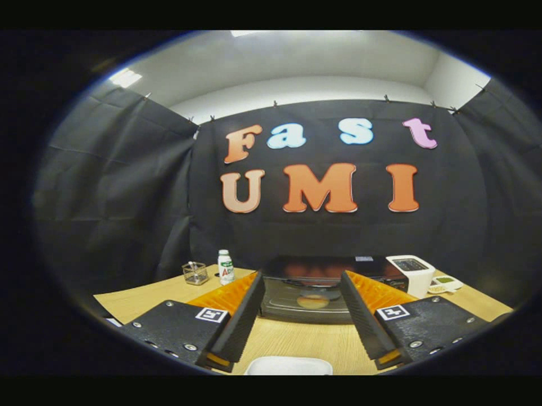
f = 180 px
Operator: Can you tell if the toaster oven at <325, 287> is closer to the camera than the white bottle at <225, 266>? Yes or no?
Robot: yes
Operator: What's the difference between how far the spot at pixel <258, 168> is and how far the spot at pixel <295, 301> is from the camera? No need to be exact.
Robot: The difference in camera distance, the spot at pixel <258, 168> minus the spot at pixel <295, 301>, is 65 centimeters.
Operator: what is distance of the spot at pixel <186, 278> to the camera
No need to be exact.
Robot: The depth of the spot at pixel <186, 278> is 66 centimeters.
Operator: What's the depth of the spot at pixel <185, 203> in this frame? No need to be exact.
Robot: The z-distance from the camera to the spot at pixel <185, 203> is 119 centimeters.
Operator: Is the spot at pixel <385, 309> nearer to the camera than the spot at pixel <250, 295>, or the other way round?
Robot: In the comparison between the spot at pixel <250, 295> and the spot at pixel <385, 309>, the closer to the camera is the spot at pixel <385, 309>.
